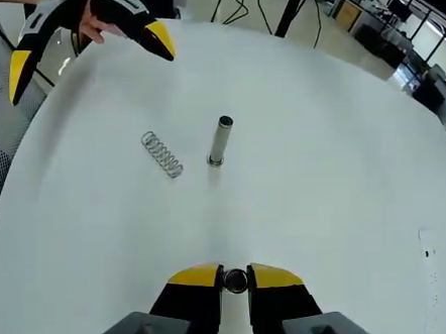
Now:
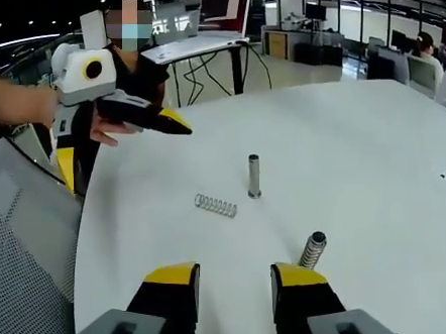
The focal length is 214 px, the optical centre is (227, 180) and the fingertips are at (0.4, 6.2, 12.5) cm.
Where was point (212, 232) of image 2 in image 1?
[144, 184]
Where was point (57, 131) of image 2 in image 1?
[27, 26]
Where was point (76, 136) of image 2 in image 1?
[41, 37]
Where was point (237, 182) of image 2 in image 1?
[205, 134]
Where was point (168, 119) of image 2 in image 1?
[152, 36]
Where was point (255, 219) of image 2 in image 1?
[198, 190]
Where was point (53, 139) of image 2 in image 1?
[20, 35]
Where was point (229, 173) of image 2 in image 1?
[199, 123]
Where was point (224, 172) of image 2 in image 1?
[195, 120]
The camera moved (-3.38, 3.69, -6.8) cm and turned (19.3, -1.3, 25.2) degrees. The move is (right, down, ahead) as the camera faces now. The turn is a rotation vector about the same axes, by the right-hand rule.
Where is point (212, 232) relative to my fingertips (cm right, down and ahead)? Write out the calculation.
Same point in image 1: (144, 184)
Lens distortion: small
With the camera's turn undone = (144, 184) rotated by (-19.3, 1.3, -25.2) degrees = (169, 295)
Disparity in y = 295 − 232 = 63 px
Pixels from centre = 295 − 180 = 115 px
Depth = (focal length × move down − pixels from centre × move ahead) ÷ disparity = (214 × 3.69 − 115 × (-6.8)) ÷ 63 = (789.66 − (-782)) ÷ 63 = 1571.66 ÷ 63 = 24.9 cm
Right of the camera ≈ -1.8 cm
Down from the camera ≈ 6.2 cm
Offset = (right, down, depth) − fingertips = (-1.8, 6.2, 24.9) − (0.4, 6.2, 12.5) = (-2.2, 0.0, 12.4) cm
Would closing now pinch that exact spot? no
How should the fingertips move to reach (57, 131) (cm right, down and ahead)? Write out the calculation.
Same point in image 1: (27, 26)
Lens distortion: too large to triangulate
Depth by eye ≈ 16.6 cm
Right of the camera ≈ -17.7 cm
Down from the camera ≈ -5.1 cm
Offset = (right, down, depth) − fingertips = (-17.7, -5.1, 16.6) − (0.4, 6.2, 12.5) = (-18.1, -11.3, 4.1) cm
Would closing now pinch that exact spot? no
